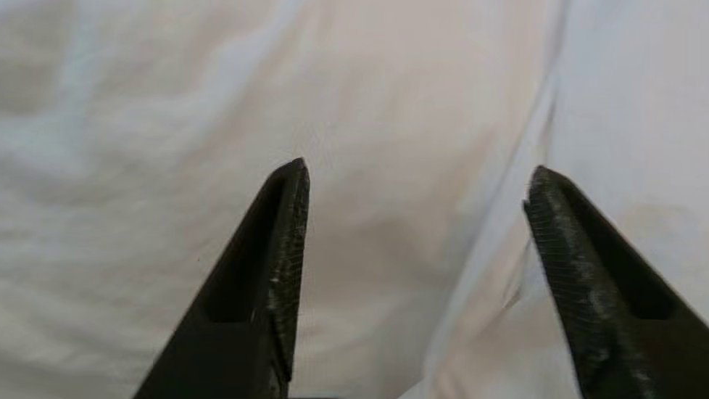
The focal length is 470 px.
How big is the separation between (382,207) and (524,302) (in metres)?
0.080

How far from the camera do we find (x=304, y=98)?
192 mm

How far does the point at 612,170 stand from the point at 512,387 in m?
0.112

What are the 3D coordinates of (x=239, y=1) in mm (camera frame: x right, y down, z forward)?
(-45, -79, 189)

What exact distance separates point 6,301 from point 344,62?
7.43 inches

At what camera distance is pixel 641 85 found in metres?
0.203

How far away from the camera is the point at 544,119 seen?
209mm

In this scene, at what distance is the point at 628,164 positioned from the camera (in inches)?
7.80

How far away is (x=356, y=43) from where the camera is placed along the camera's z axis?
196 mm

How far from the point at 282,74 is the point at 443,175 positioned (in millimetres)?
79

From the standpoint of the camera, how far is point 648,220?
0.630 ft

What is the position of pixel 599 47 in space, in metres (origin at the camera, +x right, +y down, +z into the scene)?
(0.118, -0.073, 0.215)

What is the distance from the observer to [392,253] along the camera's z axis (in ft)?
0.678

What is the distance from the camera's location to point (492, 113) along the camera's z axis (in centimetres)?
20.5

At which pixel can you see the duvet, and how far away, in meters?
(139, 154), 0.190 meters
